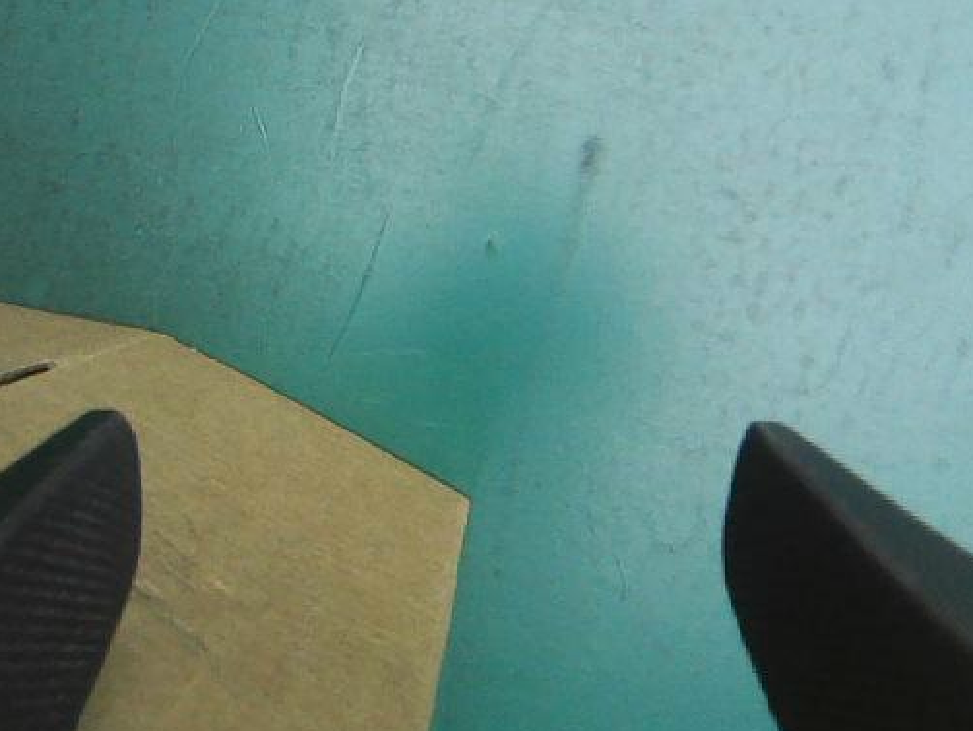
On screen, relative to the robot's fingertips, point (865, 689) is lower.
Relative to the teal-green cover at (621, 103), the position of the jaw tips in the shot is lower.
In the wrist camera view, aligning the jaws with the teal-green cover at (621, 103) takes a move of 0.053 meters to the right and 0.013 meters up.
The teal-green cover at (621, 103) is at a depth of 0.266 meters.
